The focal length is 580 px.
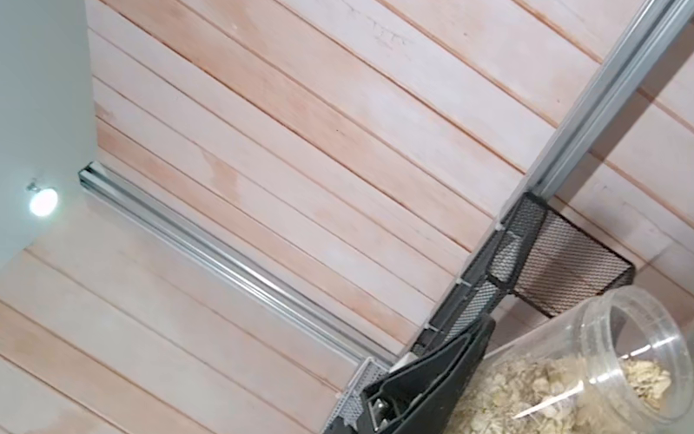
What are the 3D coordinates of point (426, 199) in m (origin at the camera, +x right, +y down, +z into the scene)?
(0.097, -0.018, 0.690)

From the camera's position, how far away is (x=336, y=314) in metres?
0.919

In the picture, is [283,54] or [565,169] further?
[283,54]

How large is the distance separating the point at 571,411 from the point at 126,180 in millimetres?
882

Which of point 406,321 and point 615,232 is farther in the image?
point 406,321

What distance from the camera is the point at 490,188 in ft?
2.070

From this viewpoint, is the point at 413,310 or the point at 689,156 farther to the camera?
the point at 413,310

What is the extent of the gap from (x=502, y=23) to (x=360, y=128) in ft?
0.692

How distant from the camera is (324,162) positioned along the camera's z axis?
744mm

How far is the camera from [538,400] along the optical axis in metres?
0.215

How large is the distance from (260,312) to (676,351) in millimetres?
789

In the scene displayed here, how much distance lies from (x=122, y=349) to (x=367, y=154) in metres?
0.444

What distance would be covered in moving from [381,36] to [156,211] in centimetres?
50.7

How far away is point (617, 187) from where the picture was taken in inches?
21.33

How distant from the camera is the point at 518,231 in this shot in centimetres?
53.3

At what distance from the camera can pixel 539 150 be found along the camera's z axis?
57.0 centimetres

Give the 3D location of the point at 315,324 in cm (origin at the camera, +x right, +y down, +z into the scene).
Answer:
(-4.4, 15.7, 91.3)

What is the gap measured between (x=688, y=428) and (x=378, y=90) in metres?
0.457

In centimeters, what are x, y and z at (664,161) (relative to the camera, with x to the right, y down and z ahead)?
(29.3, -4.9, 50.3)

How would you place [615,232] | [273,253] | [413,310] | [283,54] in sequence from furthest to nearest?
[273,253] > [413,310] > [283,54] > [615,232]

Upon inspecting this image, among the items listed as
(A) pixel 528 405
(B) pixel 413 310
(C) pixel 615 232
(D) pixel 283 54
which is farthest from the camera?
(B) pixel 413 310

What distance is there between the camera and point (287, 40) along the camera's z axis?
66.6 cm

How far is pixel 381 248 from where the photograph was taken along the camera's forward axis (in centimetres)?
77.9
